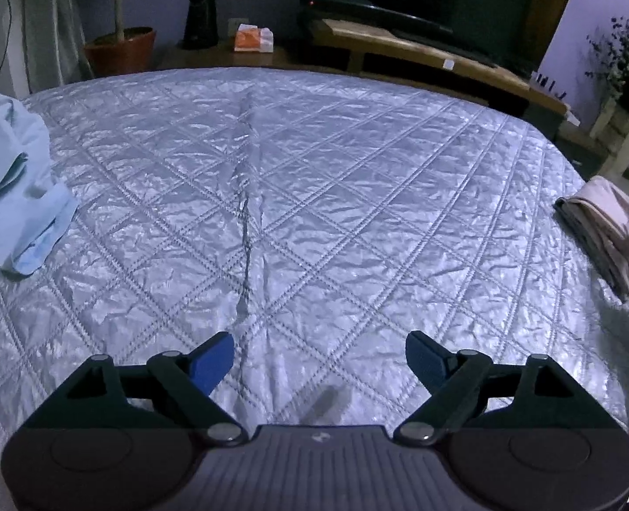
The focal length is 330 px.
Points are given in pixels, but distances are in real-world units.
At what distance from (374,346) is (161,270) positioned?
15.9cm

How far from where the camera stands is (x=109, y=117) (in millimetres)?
342

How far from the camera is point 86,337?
175 millimetres

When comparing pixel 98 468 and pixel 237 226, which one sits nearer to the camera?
pixel 98 468

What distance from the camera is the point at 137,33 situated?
2.624 ft

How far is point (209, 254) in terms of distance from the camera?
0.771 feet

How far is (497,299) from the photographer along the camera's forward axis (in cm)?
25.1

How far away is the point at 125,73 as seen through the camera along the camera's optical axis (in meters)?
0.771

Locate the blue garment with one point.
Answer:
(10,173)

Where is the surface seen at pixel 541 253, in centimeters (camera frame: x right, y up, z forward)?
(25.4, 0.3, 30.3)

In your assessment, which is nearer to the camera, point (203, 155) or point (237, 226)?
point (237, 226)

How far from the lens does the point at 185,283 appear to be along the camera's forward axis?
8.50 inches

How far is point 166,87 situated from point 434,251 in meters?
0.425

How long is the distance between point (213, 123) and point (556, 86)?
6.557ft

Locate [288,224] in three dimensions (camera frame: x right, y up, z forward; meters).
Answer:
(-0.021, 0.025, 0.266)

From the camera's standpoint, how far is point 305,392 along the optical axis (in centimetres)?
18.2

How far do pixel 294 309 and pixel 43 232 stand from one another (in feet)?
0.736
